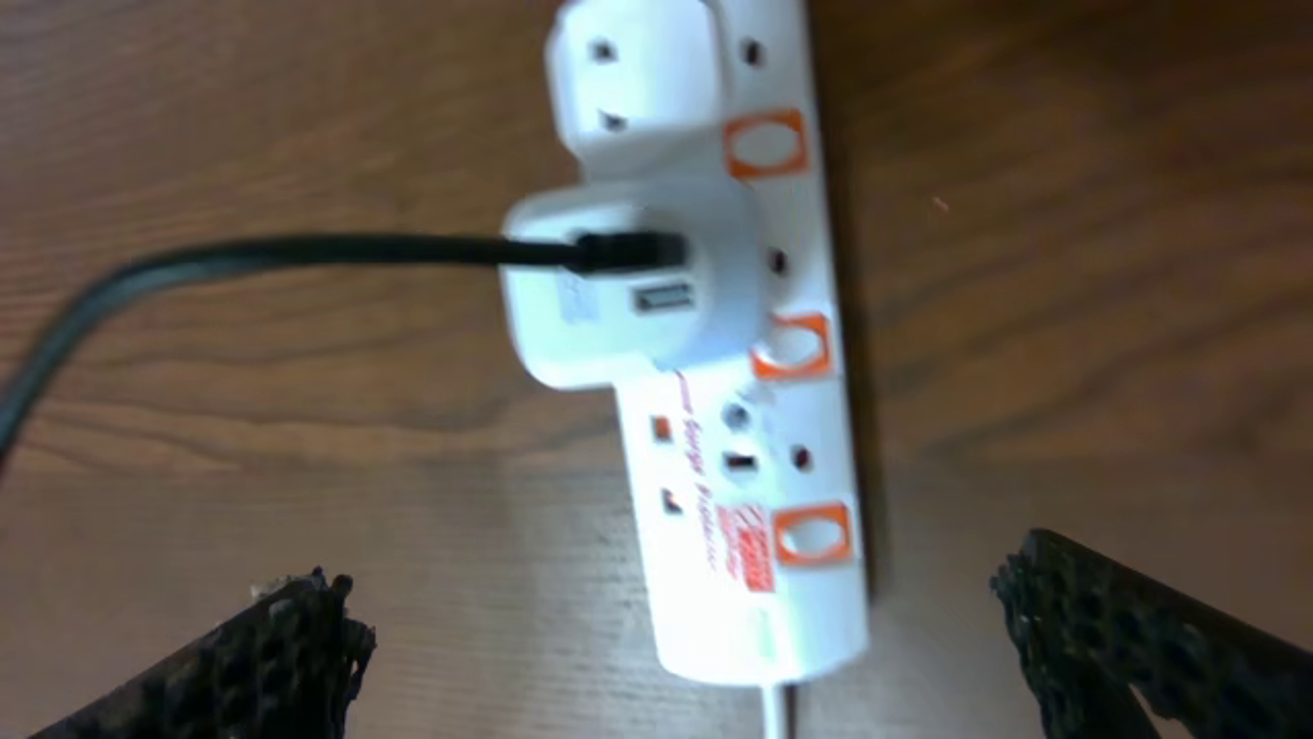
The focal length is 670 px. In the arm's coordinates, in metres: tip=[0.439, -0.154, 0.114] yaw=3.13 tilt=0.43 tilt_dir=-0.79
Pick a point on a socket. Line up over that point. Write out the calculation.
Socket: at (741, 464)
Going straight down, the gripper lands at: (762, 448)
Gap right in the image: about -0.006 m
Gap up in the image: about -0.005 m
Image right, in the arm's axes = (cos(yaw), sin(yaw)) = (cos(3.13), sin(3.13)) = (-1.000, 0.012)
Image up, in the arm's axes = (-sin(yaw), cos(yaw)) = (-0.012, -1.000)
Move = gap right * image right + gap up * image up = -0.006 * (-1.000, 0.012) + (-0.005) * (-0.012, -1.000) = (0.006, 0.005) m
New position = tip + move = (0.439, -0.154) + (0.006, 0.005) = (0.445, -0.149) m
Length of the move = sqrt(0.006^2 + 0.005^2) = 0.008 m
Already lined up (within 0.02 m)? 0.008 < 0.02, so yes
